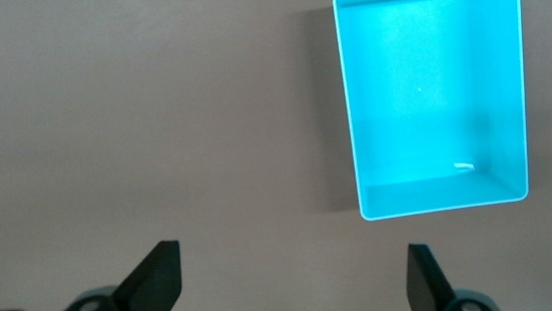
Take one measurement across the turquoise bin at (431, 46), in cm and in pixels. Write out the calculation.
Real span ≈ 25.5 cm
Edges: (347, 105), (523, 82)
Apparent span = √((523 − 347)² + (105 − 82)²) = 177 px
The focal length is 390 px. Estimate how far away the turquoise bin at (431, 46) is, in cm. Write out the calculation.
Depth = focal length × real span ÷ apparent span = 390 × 25.5 ÷ 177 = 56.2 cm
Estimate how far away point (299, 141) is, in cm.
63.8
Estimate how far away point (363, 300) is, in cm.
68.9
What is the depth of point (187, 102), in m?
0.628
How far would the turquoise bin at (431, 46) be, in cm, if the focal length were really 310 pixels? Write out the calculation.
Depth = focal length × real span ÷ apparent span = 310 × 25.5 ÷ 177 = 44.7 cm
